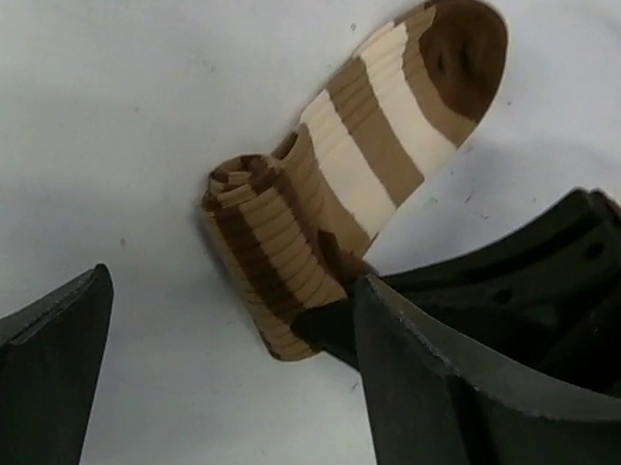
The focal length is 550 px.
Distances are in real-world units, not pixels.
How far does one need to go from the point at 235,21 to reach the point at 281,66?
28mm

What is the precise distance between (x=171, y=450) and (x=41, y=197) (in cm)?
12.4

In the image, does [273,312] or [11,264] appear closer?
[11,264]

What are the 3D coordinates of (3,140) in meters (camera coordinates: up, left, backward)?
(0.032, 0.105, -0.177)

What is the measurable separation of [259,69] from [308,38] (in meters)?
0.029

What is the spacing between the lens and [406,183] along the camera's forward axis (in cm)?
29.1

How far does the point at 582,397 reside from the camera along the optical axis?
0.075 metres

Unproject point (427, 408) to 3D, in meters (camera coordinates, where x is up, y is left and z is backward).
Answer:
(-0.028, -0.018, -0.090)

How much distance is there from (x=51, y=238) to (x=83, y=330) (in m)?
0.086

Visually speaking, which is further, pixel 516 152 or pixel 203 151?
pixel 516 152

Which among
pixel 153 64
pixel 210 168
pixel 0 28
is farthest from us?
pixel 210 168

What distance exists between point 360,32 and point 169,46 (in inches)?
3.79

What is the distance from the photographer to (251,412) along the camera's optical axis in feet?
0.848

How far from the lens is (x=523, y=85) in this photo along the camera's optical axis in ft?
1.105

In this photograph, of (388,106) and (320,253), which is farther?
(388,106)

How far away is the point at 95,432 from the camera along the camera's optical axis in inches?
8.45

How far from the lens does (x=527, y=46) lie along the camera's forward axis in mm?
333

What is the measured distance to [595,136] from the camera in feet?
1.282

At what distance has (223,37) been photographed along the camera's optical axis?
21.9 cm

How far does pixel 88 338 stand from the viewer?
125mm

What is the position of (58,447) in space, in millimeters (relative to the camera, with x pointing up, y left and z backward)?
(-44, 51, -107)

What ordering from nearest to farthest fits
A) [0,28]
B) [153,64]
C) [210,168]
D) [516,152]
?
1. [0,28]
2. [153,64]
3. [210,168]
4. [516,152]

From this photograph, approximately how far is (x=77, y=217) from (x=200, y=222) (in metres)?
0.051
